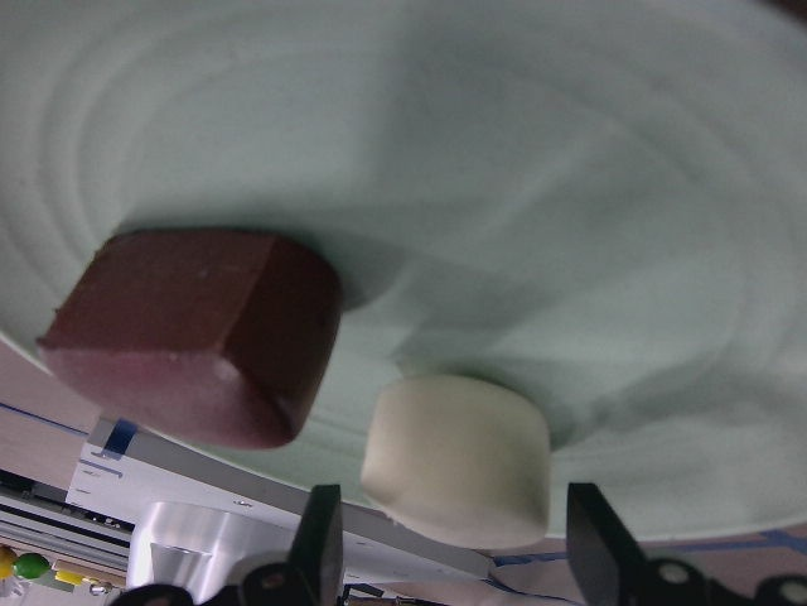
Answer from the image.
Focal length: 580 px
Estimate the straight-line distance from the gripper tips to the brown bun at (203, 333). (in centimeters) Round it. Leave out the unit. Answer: 9
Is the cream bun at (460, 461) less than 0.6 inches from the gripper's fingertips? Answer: No.
